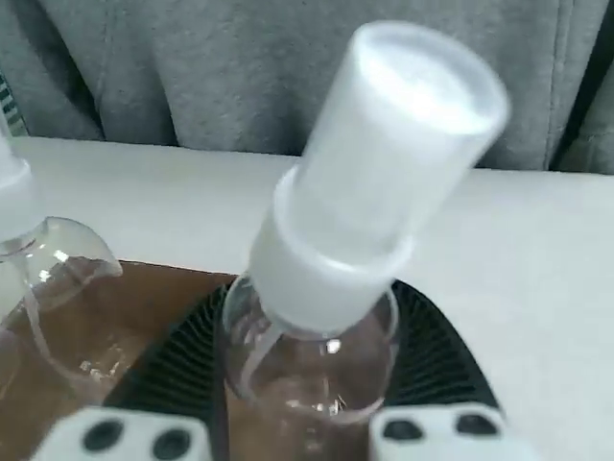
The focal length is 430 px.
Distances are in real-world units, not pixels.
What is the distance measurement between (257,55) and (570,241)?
0.219 metres

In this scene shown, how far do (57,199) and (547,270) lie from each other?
1.085 feet

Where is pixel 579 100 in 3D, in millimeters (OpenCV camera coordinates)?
(159, -78, 260)

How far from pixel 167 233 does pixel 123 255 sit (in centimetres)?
3.0

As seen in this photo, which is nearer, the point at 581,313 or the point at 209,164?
the point at 581,313

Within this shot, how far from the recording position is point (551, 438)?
0.598 ft

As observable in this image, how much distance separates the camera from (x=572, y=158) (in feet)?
0.925

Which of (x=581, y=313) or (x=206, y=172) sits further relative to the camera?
(x=206, y=172)

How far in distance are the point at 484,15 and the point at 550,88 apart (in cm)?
6.0

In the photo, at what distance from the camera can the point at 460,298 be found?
0.233m

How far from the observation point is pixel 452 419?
7.7 cm

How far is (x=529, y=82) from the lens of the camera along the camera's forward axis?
24.3cm

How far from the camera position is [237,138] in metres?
0.322

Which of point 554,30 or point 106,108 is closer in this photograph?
point 554,30

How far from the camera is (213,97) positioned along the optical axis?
299mm

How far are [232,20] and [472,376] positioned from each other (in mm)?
242

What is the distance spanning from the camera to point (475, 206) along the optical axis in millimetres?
280

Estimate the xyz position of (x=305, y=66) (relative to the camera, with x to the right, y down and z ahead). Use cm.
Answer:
(-0.6, -10.1, 26.7)

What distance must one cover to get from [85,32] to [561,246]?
0.336m

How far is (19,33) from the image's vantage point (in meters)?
0.325

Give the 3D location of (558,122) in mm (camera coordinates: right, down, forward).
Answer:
(147, -65, 261)
